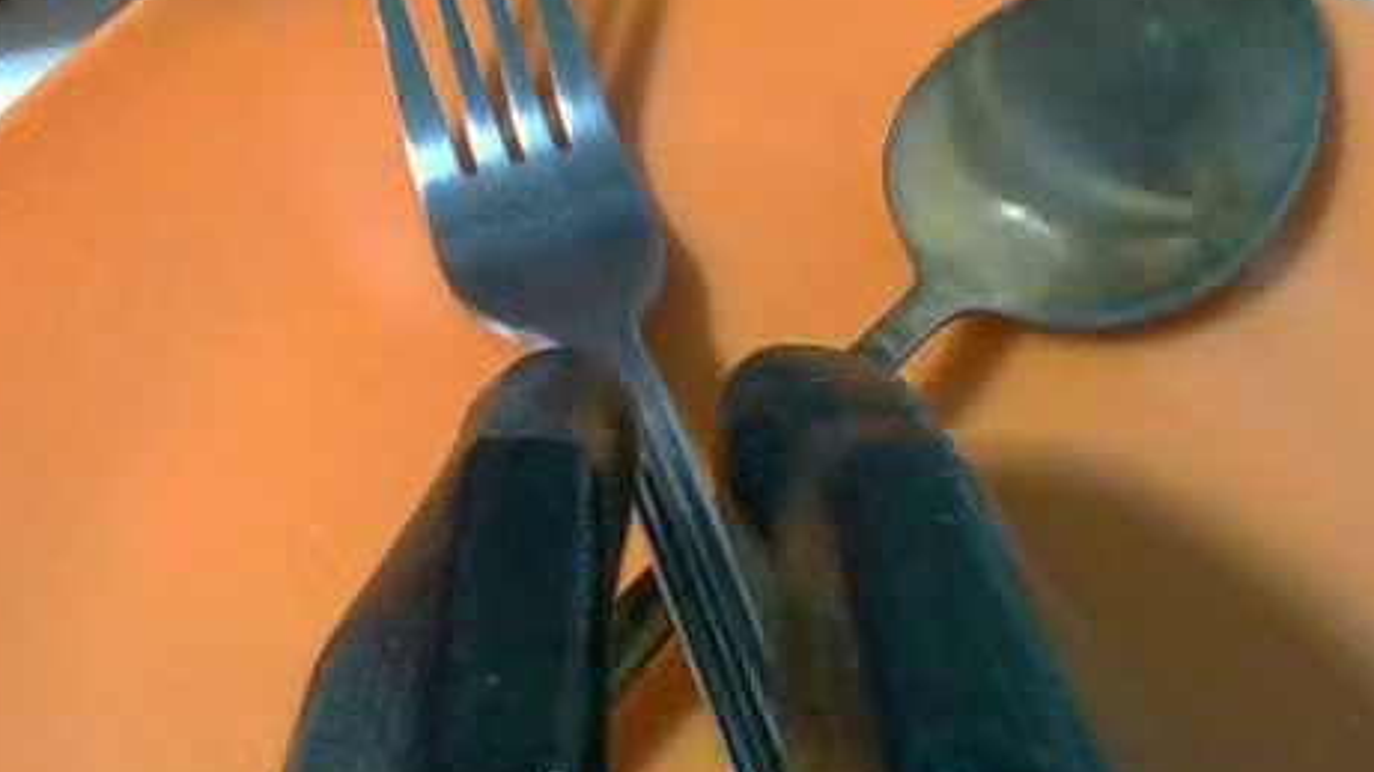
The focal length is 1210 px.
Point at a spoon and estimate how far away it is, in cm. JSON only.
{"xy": [1104, 135], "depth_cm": 13.2}
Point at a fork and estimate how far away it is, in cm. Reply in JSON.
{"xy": [496, 135], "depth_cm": 14.5}
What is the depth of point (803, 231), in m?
0.133
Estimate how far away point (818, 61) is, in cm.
14.5
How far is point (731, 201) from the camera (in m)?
0.136
